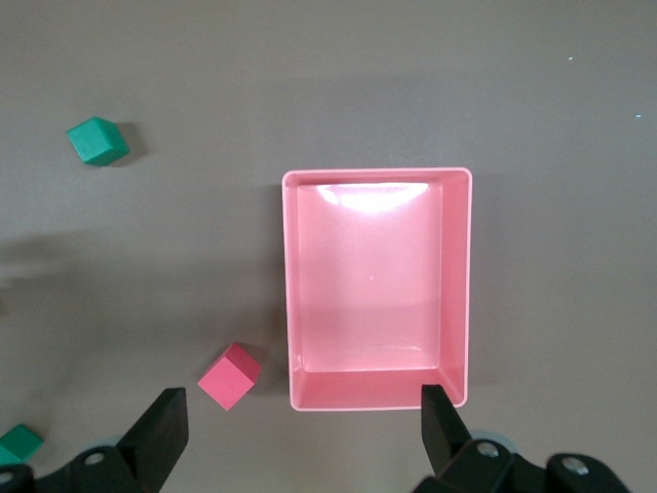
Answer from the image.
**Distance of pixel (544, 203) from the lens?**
601 millimetres

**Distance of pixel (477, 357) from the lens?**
631 millimetres

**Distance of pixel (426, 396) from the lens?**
139 millimetres

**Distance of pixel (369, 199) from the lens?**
598 millimetres

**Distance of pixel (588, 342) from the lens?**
628 millimetres

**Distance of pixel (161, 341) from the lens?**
628 millimetres

